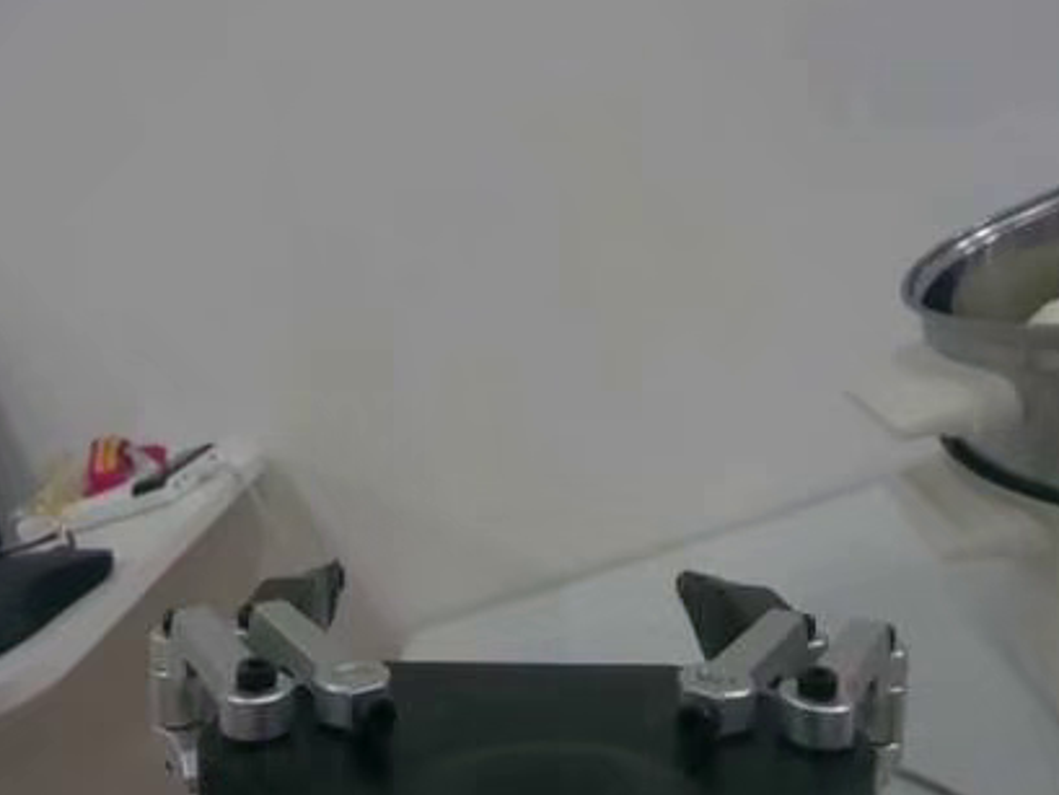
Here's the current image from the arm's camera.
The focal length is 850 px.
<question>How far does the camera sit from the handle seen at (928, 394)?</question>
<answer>It's 35.1 centimeters away.</answer>
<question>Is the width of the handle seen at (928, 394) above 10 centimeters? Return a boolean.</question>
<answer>False</answer>
